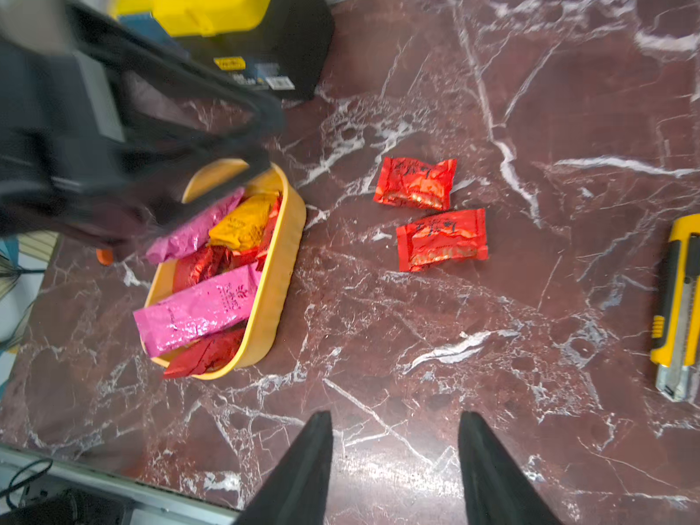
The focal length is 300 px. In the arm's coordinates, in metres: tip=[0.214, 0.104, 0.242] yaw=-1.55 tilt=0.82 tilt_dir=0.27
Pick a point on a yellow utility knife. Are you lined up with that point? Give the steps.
Yellow utility knife: at (685, 304)
Where the gripper would land if lowered vertically: (453, 383)
Error right in the picture ≈ 0.205 m
Error up in the picture ≈ 0.065 m
Picture right, in the arm's axes = (cos(yaw), sin(yaw)) = (cos(-1.55), sin(-1.55)) = (0.021, -1.000)
Picture up, in the arm's axes = (-sin(yaw), cos(yaw)) = (1.000, 0.021)
Move = error right · picture right + error up · picture up = 0.205 · (0.021, -1.000) + 0.065 · (1.000, 0.021) = (0.069, -0.204) m
Target = tip + move = (0.214, 0.104) + (0.069, -0.204) = (0.283, -0.100) m
Distance to move = √(0.069² + (-0.204)²) = 0.215 m
Lined up (within 0.02 m)? 0.215 ≥ 0.02, so no
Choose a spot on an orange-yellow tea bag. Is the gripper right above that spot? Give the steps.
Orange-yellow tea bag: at (244, 222)
Where the gripper would land if lowered vertically: (453, 383)
Error right in the picture ≈ -0.240 m
Error up in the picture ≈ 0.173 m
Picture right, in the arm's axes = (cos(yaw), sin(yaw)) = (cos(-1.55), sin(-1.55)) = (0.021, -1.000)
Picture up, in the arm's axes = (-sin(yaw), cos(yaw)) = (1.000, 0.021)
Move = error right · picture right + error up · picture up = -0.240 · (0.021, -1.000) + 0.173 · (1.000, 0.021) = (0.168, 0.244) m
Target = tip + move = (0.214, 0.104) + (0.168, 0.244) = (0.382, 0.348) m
Distance to move = √(0.168² + 0.244²) = 0.296 m
Lined up (within 0.02 m)? 0.296 ≥ 0.02, so no
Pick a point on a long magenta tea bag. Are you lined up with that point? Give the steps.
Long magenta tea bag: at (198, 309)
Where the gripper would land if lowered vertically: (453, 383)
Error right in the picture ≈ -0.273 m
Error up in the picture ≈ 0.072 m
Picture right, in the arm's axes = (cos(yaw), sin(yaw)) = (cos(-1.55), sin(-1.55)) = (0.021, -1.000)
Picture up, in the arm's axes = (-sin(yaw), cos(yaw)) = (1.000, 0.021)
Move = error right · picture right + error up · picture up = -0.273 · (0.021, -1.000) + 0.072 · (1.000, 0.021) = (0.066, 0.275) m
Target = tip + move = (0.214, 0.104) + (0.066, 0.275) = (0.280, 0.379) m
Distance to move = √(0.066² + 0.275²) = 0.283 m
Lined up (within 0.02 m)? 0.283 ≥ 0.02, so no
